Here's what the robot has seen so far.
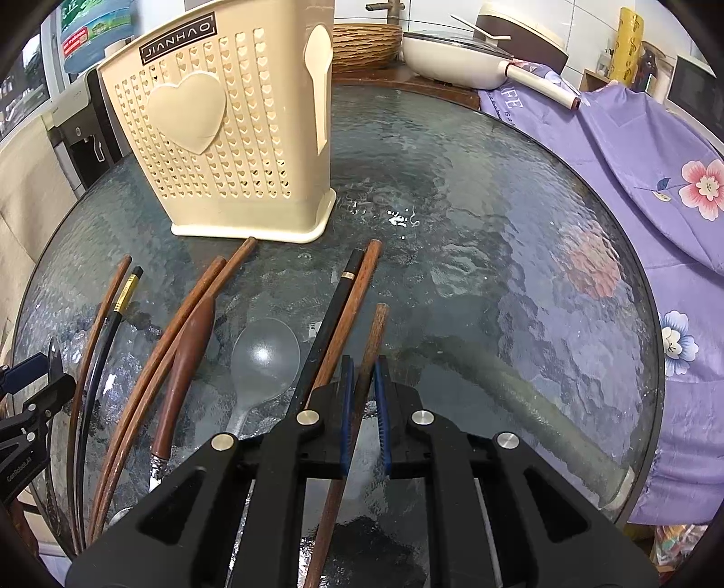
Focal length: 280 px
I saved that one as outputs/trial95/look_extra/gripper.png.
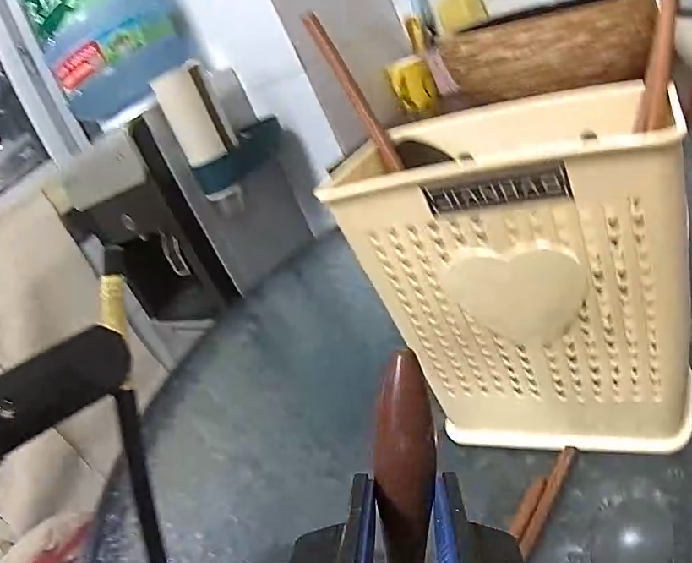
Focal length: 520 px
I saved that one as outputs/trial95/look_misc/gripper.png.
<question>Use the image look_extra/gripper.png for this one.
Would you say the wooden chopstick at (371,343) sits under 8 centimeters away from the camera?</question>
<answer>no</answer>
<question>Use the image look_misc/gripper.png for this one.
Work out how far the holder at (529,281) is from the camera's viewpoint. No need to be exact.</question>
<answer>about 18 centimeters</answer>
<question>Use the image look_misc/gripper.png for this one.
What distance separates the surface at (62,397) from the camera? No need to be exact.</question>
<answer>about 11 centimeters</answer>
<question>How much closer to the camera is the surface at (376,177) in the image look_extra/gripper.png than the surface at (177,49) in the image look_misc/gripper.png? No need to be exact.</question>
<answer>68 centimeters</answer>
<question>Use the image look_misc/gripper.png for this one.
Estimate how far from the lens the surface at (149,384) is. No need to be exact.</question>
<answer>about 115 centimeters</answer>
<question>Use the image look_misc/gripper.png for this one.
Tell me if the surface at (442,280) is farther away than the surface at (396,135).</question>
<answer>no</answer>
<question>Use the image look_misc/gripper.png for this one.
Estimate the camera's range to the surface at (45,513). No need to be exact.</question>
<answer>about 90 centimeters</answer>
